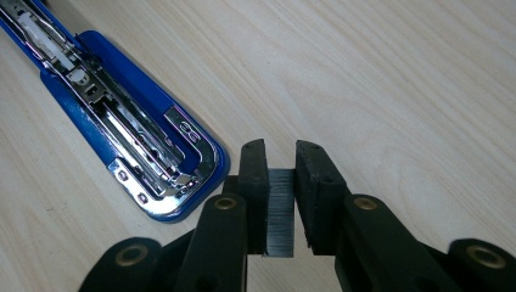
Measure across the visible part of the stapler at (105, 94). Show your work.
Physical span ≈ 5.0 cm
Endpoints: (76, 124), (135, 66)
Span in pixels = √((135 − 76)² + (124 − 66)²) = 83 px
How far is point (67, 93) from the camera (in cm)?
15.9
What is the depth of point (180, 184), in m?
0.14
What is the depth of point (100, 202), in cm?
16.1
